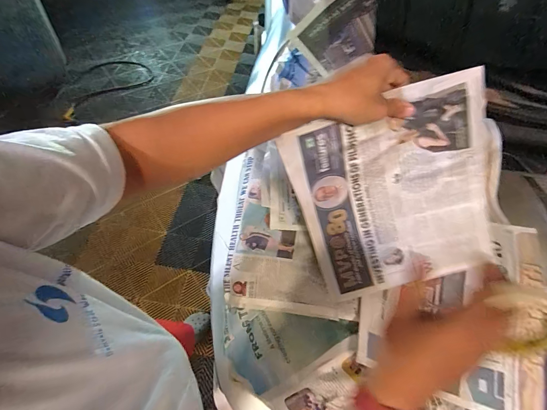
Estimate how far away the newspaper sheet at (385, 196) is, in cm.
45.2
